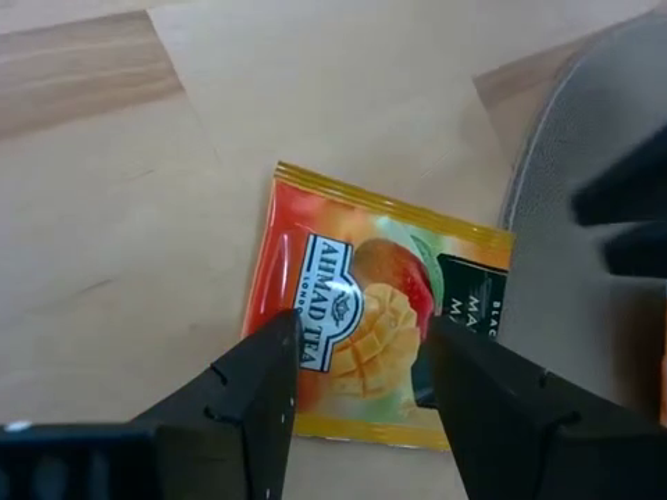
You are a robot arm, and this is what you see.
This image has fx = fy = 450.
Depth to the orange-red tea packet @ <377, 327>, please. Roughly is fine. It's 4 inches away.
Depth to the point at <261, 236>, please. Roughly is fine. It's 4 inches away.
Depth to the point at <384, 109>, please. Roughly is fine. It's 5 inches away.
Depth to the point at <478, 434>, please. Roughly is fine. It's 3 inches away.
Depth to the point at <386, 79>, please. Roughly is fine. It's 5 inches away.
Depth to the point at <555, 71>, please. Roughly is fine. It's 6 inches away.
